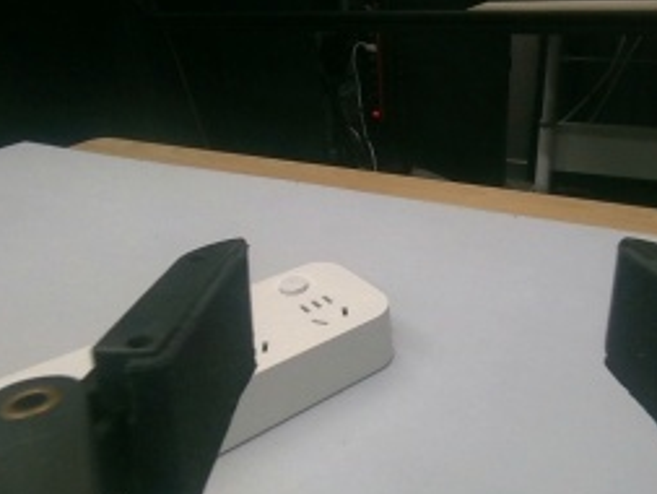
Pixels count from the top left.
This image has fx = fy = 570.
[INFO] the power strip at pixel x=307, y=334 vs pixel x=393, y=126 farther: pixel x=393, y=126
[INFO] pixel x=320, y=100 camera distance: 1.77 m
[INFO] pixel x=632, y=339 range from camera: 0.09 m
